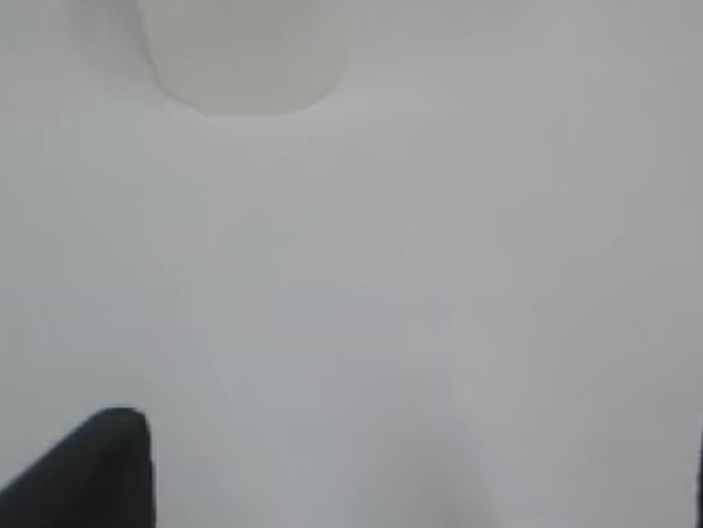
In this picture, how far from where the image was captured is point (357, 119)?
268 millimetres

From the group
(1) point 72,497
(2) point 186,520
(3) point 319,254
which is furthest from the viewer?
(3) point 319,254

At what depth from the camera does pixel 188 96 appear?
266 millimetres

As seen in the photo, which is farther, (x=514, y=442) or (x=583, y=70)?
(x=583, y=70)

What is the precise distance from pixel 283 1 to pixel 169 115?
0.146 feet

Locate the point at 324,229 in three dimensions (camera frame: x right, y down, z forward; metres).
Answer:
(-0.006, -0.008, 0.242)

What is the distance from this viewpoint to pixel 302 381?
21.3cm

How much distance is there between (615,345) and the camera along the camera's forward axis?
0.724 feet

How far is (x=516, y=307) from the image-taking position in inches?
8.94

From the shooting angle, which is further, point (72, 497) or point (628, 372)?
point (628, 372)

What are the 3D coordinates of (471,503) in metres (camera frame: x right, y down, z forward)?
(0.023, 0.045, 0.195)

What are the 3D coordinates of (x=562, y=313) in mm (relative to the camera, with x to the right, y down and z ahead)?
(46, 11, 226)

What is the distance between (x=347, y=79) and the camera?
27.9cm

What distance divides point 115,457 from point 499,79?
19.9cm

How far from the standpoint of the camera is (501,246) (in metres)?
0.240

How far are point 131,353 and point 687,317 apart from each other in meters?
0.119

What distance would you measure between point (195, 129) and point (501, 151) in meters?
0.078

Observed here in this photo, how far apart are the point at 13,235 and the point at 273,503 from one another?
0.296ft

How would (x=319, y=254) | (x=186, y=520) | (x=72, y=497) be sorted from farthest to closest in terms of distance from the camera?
(x=319, y=254)
(x=186, y=520)
(x=72, y=497)

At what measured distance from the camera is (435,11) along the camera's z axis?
0.990ft

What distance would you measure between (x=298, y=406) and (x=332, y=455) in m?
0.013

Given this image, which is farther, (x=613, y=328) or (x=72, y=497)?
(x=613, y=328)

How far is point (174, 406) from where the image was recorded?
0.208m
